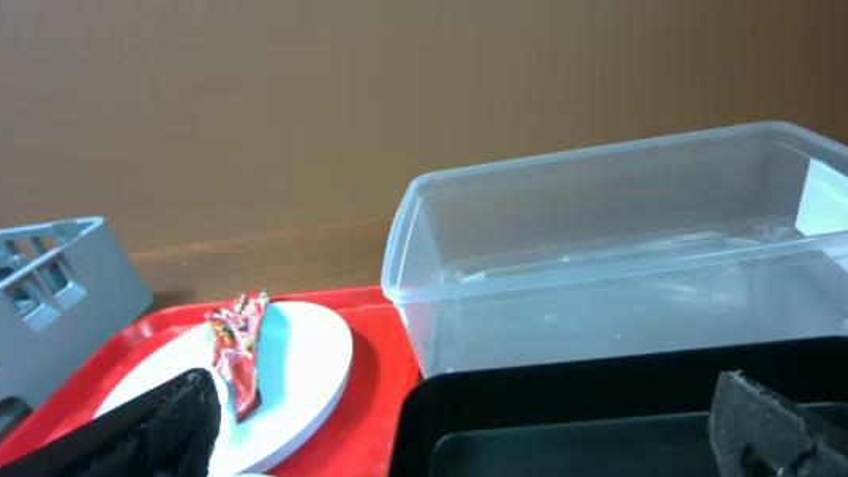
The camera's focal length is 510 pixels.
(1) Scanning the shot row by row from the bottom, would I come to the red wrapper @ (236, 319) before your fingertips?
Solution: no
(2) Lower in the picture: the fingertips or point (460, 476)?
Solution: point (460, 476)
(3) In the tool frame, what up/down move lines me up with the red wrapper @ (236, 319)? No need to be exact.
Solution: 19 cm down
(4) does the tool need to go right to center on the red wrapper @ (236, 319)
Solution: no
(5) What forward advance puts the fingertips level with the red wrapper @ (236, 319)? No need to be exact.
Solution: 28 cm
